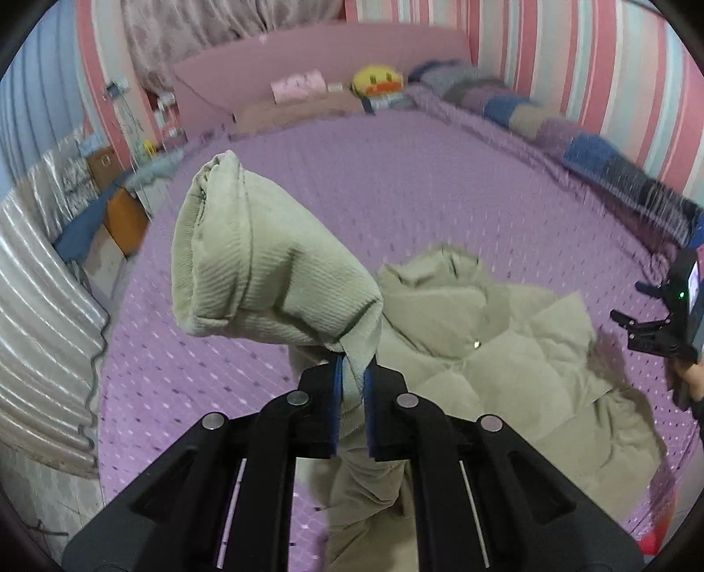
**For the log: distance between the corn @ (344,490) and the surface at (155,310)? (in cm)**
Not in this picture

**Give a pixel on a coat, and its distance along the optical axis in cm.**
(506,352), 31.0 centimetres

